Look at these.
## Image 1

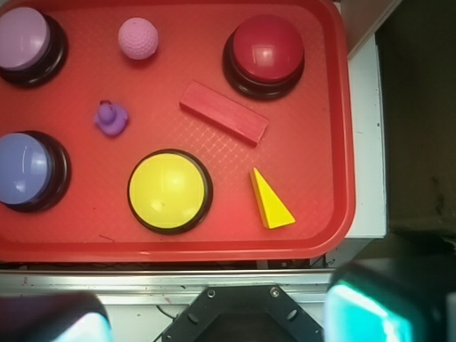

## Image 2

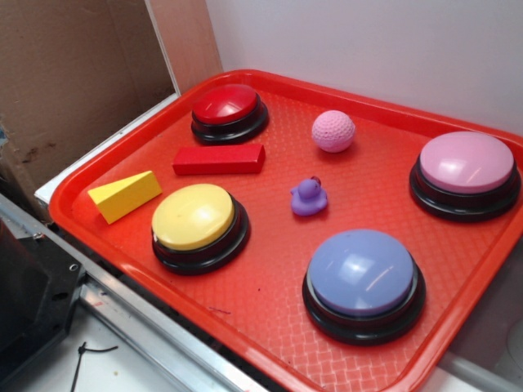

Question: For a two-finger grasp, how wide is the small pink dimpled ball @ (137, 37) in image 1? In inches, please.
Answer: about 1.5 in

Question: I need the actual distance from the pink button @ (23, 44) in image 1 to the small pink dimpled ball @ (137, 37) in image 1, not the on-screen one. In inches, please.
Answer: about 4.7 in

